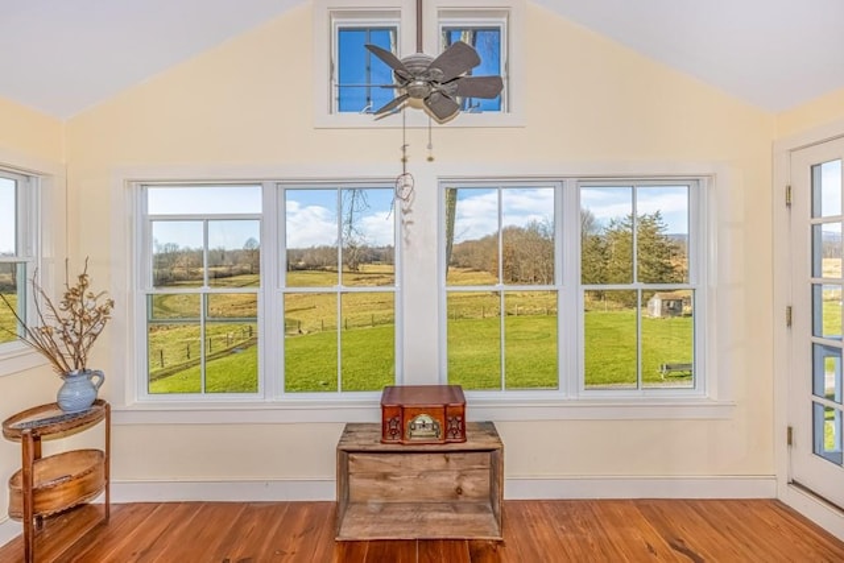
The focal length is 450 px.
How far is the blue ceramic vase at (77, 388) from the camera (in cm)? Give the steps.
Endpoints: (61, 410), (103, 372)
Actual span ≈ 31.4 cm
Span in the image = √((103 − 61)² + (410 − 372)²) = 57 px
Distance = focal length × actual span / span in the image = 450 × 31.4 / 57 = 247.9 cm
